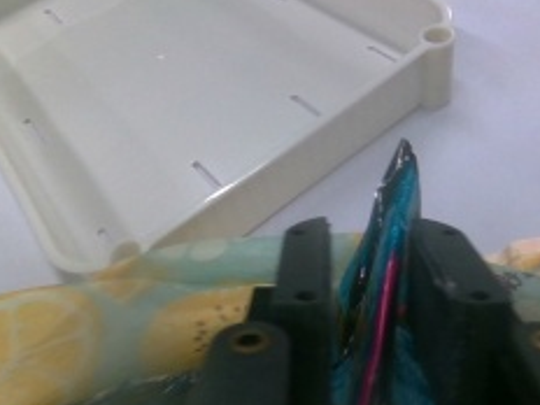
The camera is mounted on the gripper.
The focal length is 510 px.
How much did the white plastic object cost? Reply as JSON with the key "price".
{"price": "can't tell from the photo"}
Is the spot at (229, 140) more than 0.5 meters from where the picture was taken?
No
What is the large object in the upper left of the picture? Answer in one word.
Tray
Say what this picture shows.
Dark gripper jaws hold something shiny in teal and pink, with fruit-patterned material around them and a pale plastic tray on a white surface beyond.
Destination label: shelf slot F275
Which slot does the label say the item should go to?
Slot F275
Please tell me the depth of the point seen at (66, 345) as seen from the camera.
~0.124 meters
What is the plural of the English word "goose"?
Geese
Out of the spot at (150, 250) and the spot at (471, 366), which one is the farther away?
The spot at (150, 250)
